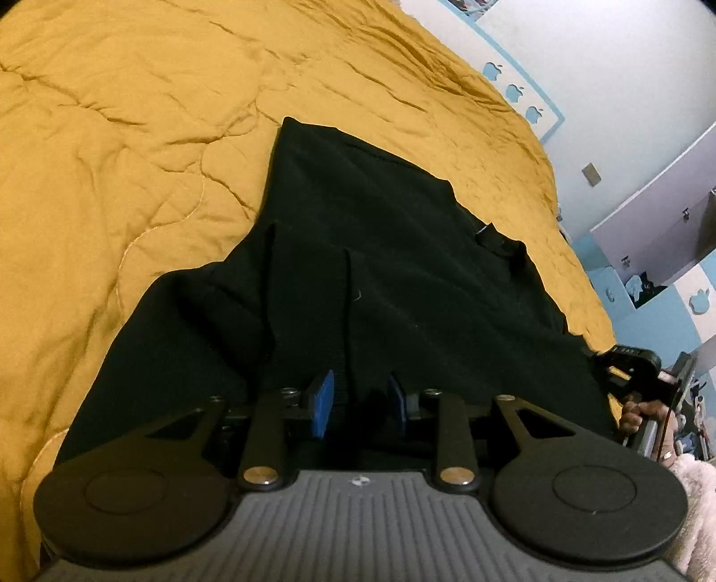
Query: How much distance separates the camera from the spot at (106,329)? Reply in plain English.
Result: 0.11 m, roughly.
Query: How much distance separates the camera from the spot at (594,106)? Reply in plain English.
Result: I'd estimate 1.37 m.
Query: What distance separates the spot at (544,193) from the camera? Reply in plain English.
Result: About 1.34 m from the camera.
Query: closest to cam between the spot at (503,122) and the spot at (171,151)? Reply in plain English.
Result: The spot at (171,151) is the nearer one.
